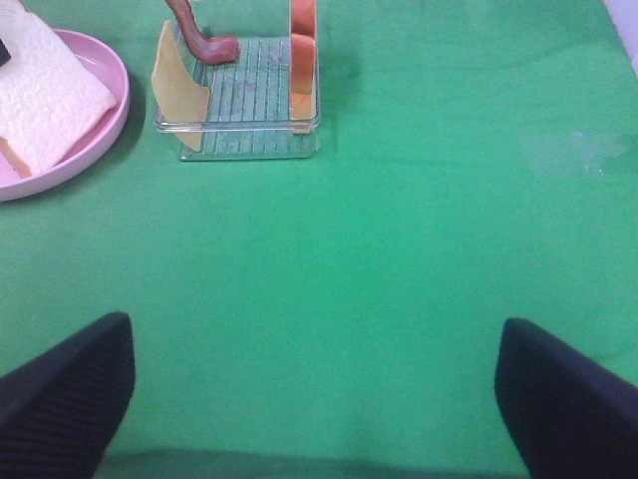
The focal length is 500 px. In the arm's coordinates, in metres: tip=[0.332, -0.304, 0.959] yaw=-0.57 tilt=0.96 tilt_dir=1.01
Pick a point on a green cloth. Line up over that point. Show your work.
Green cloth: pixel (320, 303)
Spot straight below the gripper: (310, 477)
Offset right in the image ≈ 0.006 m
Offset up in the image ≈ 0.109 m
Image right, in the arm's axes = (cos(yaw), sin(yaw)) = (cos(-0.57), sin(-0.57)) = (0.842, -0.540)
Image up, in the arm's axes = (-sin(yaw), cos(yaw)) = (0.540, 0.842)
Move = offset right · image right + offset up · image up = 0.006 · (0.842, -0.540) + 0.109 · (0.540, 0.842) = (0.064, 0.089) m
Goal = tip + move = (0.332, -0.304) + (0.064, 0.089) = (0.396, -0.215) m
Length of the move = √(0.064² + 0.089²) = 0.110 m
Lined up already (within 0.02 m)? 0.110 ≥ 0.02, so no
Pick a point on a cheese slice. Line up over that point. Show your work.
Cheese slice: pixel (182, 99)
Spot straight below the gripper: (310, 477)
Offset right in the image ≈ -0.111 m
Offset up in the image ≈ 0.285 m
Image right, in the arm's axes = (cos(yaw), sin(yaw)) = (cos(-0.57), sin(-0.57)) = (0.842, -0.540)
Image up, in the arm's axes = (-sin(yaw), cos(yaw)) = (0.540, 0.842)
Move = offset right · image right + offset up · image up = -0.111 · (0.842, -0.540) + 0.285 · (0.540, 0.842) = (0.060, 0.300) m
Goal = tip + move = (0.332, -0.304) + (0.060, 0.300) = (0.392, -0.004) m
Length of the move = √(0.060² + 0.300²) = 0.306 m
Lined up already (within 0.02 m)? 0.306 ≥ 0.02, so no
